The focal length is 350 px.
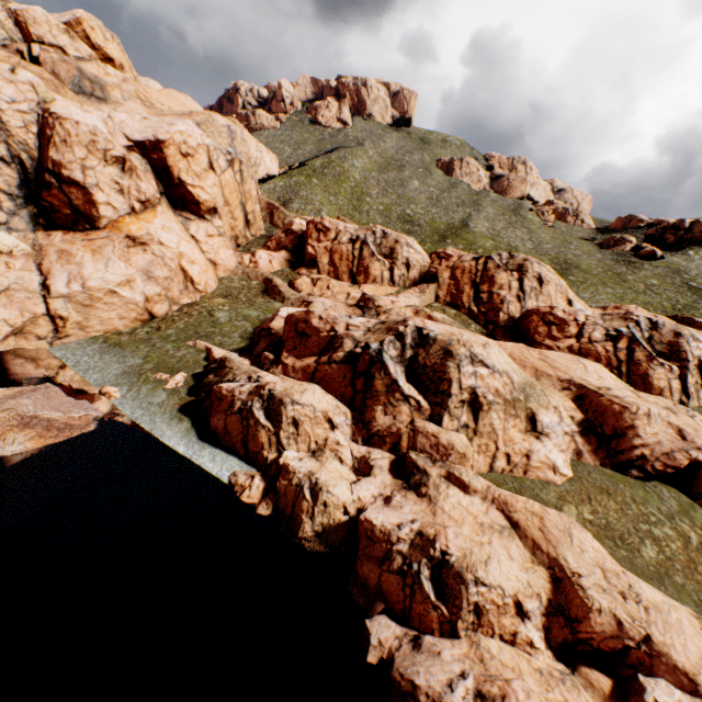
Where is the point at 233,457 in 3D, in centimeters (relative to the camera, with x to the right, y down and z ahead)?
(-684, 620, 2036)

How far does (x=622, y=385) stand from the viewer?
95.7 feet

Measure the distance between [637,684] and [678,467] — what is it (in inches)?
569

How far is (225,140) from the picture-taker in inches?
1742

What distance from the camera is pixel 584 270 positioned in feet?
198

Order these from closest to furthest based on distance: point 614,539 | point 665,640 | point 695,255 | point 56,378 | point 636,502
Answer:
point 665,640 → point 614,539 → point 636,502 → point 56,378 → point 695,255

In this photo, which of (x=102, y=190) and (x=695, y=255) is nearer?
(x=102, y=190)

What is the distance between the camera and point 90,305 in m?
28.9

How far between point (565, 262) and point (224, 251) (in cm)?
5745

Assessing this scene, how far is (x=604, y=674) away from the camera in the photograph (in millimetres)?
13250

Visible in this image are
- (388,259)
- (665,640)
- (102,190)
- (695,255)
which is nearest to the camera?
(665,640)

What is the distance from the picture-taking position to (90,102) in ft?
124

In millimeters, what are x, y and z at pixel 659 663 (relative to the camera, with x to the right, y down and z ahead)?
(11209, 11329, 12742)

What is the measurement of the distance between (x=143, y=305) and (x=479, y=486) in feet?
99.4

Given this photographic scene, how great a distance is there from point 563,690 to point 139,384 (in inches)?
1066

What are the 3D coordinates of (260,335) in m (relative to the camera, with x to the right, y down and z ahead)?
(-7.67, -1.35, 29.77)

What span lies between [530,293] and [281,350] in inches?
1196

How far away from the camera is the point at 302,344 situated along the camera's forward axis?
2562cm

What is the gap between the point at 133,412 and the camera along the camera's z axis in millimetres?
22422

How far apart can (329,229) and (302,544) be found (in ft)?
131

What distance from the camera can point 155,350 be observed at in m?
28.0

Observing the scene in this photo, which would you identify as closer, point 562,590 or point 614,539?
point 562,590

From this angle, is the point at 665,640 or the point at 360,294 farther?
the point at 360,294
